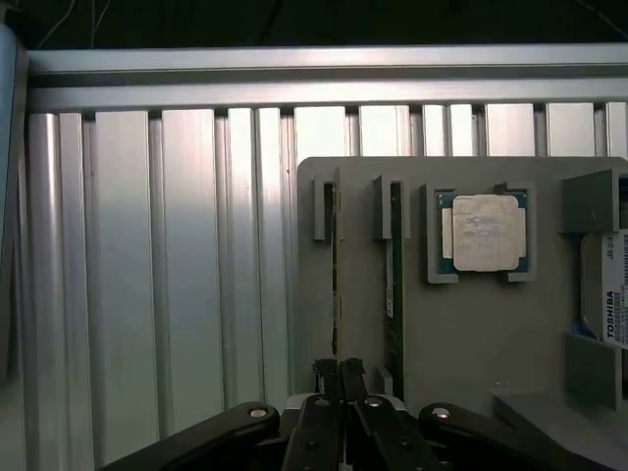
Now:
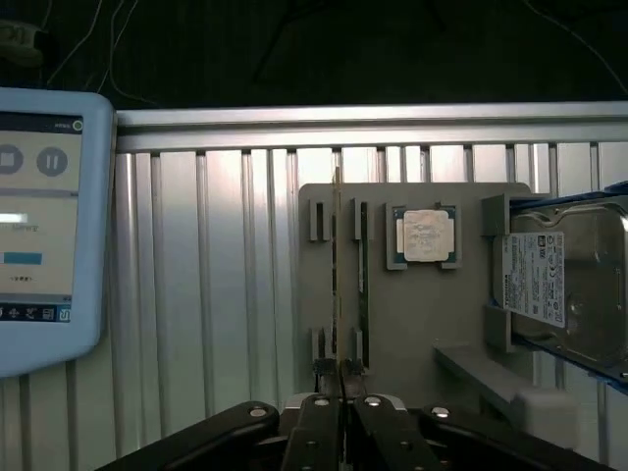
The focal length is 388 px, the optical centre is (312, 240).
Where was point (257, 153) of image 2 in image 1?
[237, 114]
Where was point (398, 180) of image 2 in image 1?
[441, 152]
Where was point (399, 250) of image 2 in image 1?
[446, 255]
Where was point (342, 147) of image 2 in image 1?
[360, 106]
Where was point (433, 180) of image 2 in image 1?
[490, 152]
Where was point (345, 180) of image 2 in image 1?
[365, 152]
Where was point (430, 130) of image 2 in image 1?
[485, 83]
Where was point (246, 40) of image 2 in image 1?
[241, 22]
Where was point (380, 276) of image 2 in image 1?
[417, 292]
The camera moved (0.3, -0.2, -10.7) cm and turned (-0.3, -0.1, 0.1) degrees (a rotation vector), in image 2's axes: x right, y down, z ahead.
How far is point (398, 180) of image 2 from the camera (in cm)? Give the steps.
Same point in image 1: (441, 152)
Lens distortion: small
Corrected for the turn = (441, 152) rotated by (0.3, 0.1, -0.1) degrees = (442, 150)
Parallax in x = 442 - 398 = 44 px
Pixels from centre = 442 - 312 = 130 px
Depth = (focal length * move right - pixels from centre * move ahead) / parallax = (388 * 0.3 - 130 * (-10.7)) / 44 = (116.4 - (-1391)) / 44 = 1507.4 / 44 = 34.3 cm
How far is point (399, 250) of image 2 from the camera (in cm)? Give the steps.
Same point in image 1: (446, 255)
Lens distortion: small
Corrected for the turn = (446, 255) rotated by (0.3, 0.1, -0.1) degrees = (447, 253)
Parallax in x = 447 - 399 = 48 px
Pixels from centre = 447 - 312 = 135 px
Depth = (focal length * move right - pixels from centre * move ahead) / parallax = (388 * 0.3 - 135 * (-10.7)) / 48 = (116.4 - (-1444.5)) / 48 = 1560.9 / 48 = 32.5 cm
